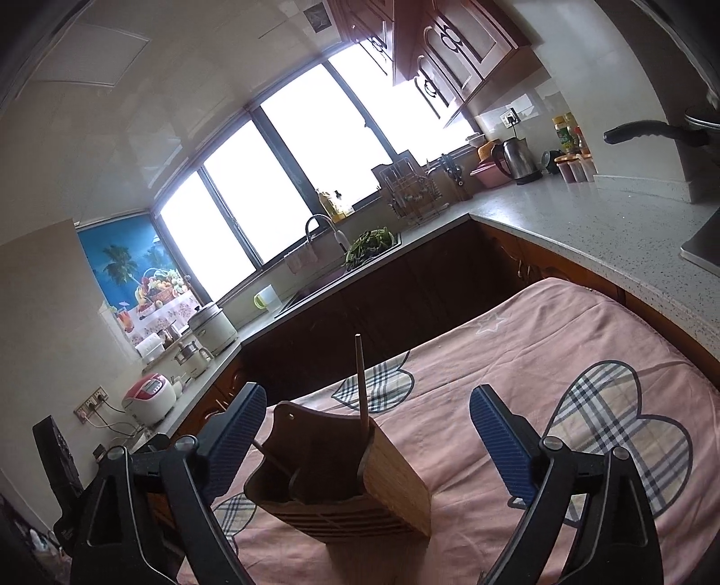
Question: How far back from the upright chopstick at (361, 378) is the point at (363, 152) along the optical axis?
1. 1089.1 cm
2. 567.1 cm
3. 153.8 cm
4. 295.3 cm
Answer: 3

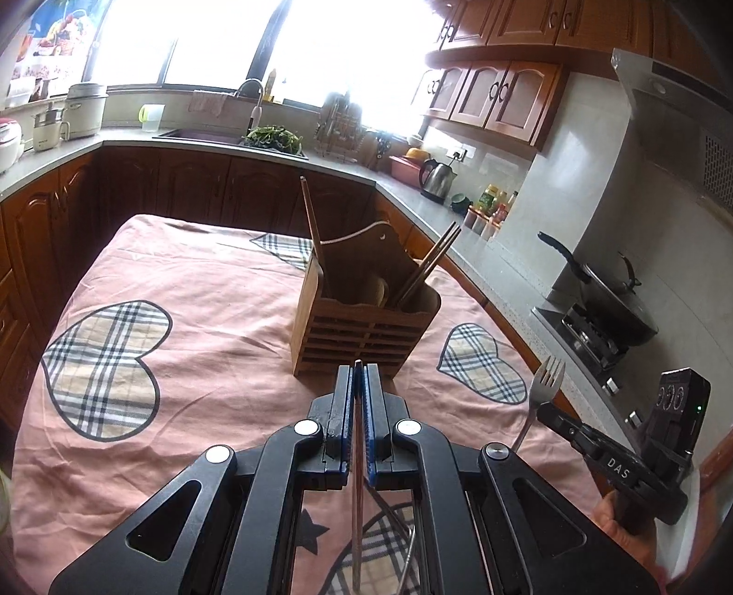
Question: How far back from the point at (351, 391) is the point at (489, 105) along the optical axis?
1. 90.8 cm
2. 195.9 cm
Answer: 1

